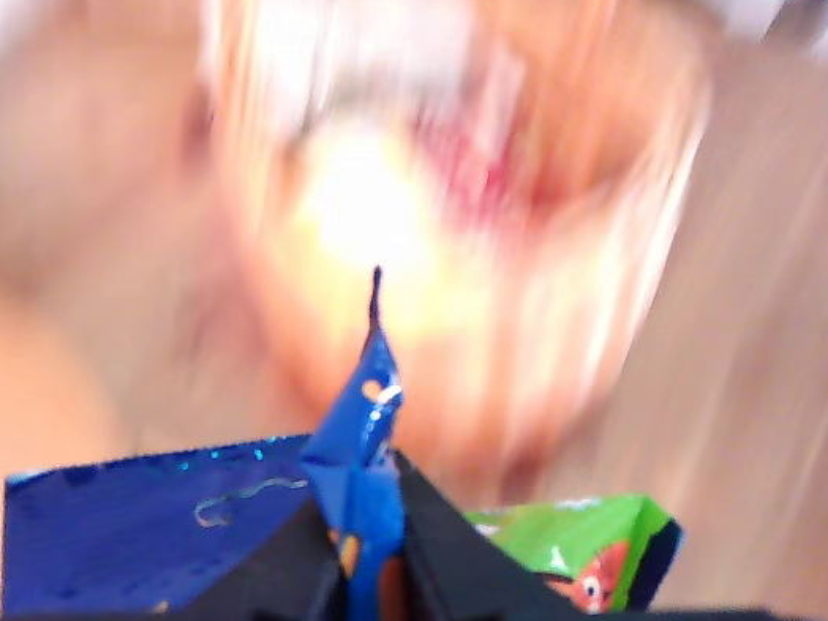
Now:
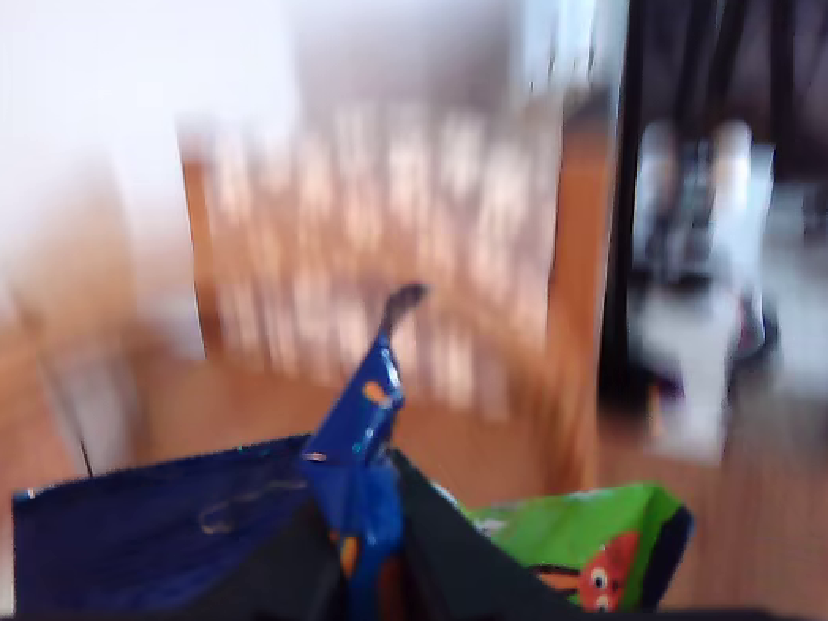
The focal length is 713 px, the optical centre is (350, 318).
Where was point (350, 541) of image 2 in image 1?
on the gripper
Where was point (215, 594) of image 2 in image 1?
on the gripper
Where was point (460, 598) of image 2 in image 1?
on the gripper
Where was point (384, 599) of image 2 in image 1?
on the gripper
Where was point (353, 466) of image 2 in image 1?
on the gripper
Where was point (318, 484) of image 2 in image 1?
on the gripper
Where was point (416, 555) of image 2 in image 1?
on the gripper
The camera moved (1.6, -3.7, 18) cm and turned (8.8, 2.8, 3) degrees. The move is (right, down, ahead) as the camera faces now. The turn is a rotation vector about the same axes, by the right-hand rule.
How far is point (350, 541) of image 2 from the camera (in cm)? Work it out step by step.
Same point in image 1: it moves with the camera, so can't triangulate
Depth by eye ≈ 9.4 cm
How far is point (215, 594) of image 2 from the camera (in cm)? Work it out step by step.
Same point in image 1: it moves with the camera, so can't triangulate
Depth by eye ≈ 8.4 cm
